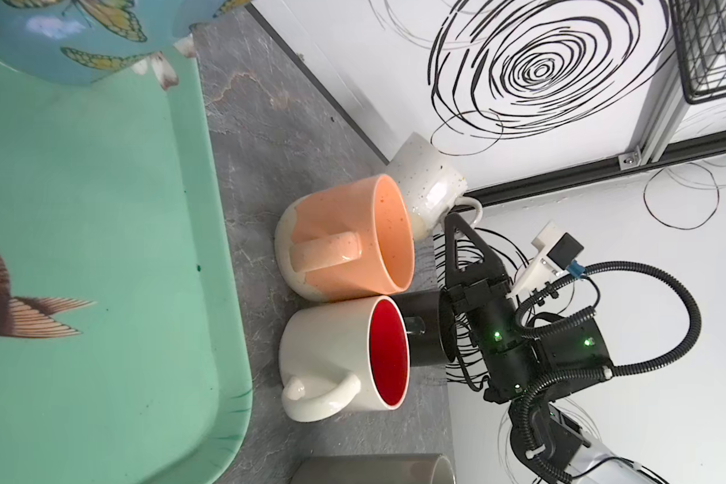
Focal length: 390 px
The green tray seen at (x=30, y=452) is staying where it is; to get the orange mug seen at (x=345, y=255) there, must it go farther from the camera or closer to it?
closer
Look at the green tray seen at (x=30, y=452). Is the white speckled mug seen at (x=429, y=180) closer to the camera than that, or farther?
farther
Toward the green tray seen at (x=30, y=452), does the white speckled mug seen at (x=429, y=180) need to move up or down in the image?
down
